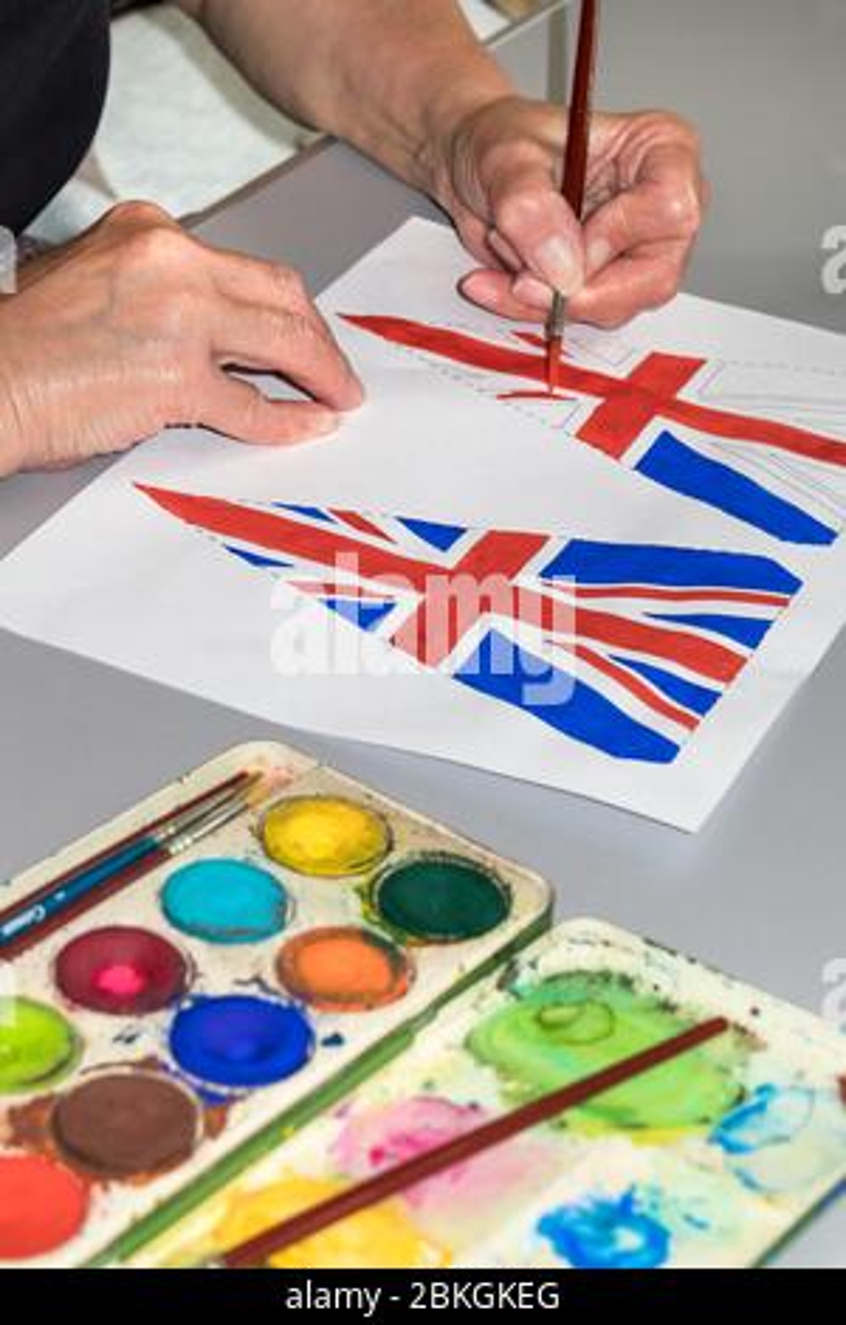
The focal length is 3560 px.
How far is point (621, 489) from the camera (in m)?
1.161
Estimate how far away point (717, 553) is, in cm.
113.1
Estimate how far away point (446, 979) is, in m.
0.938
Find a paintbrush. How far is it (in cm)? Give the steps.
Pixel: (461, 1148)
Edge pixels: (218, 1261), (726, 1024)
Apparent span = √((726 − 218)² + (1261 − 1024)²) = 561 px
True span ≈ 14.0 cm
Distance = focal length × true span ÷ apparent span = 3560 × 14.0 ÷ 561 = 88.8 cm
